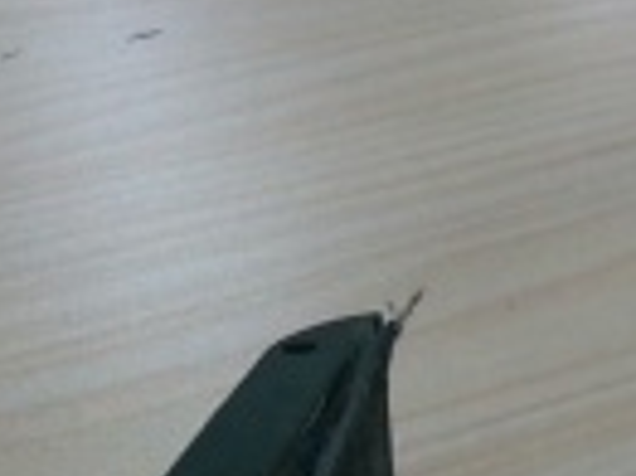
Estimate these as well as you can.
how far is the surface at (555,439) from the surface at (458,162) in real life Roughly 90 mm.
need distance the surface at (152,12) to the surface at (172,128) Roughly 68 mm.
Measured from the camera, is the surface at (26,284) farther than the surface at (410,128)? No.
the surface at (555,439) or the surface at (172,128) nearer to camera The surface at (555,439).
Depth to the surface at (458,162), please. Roughly 242 mm.
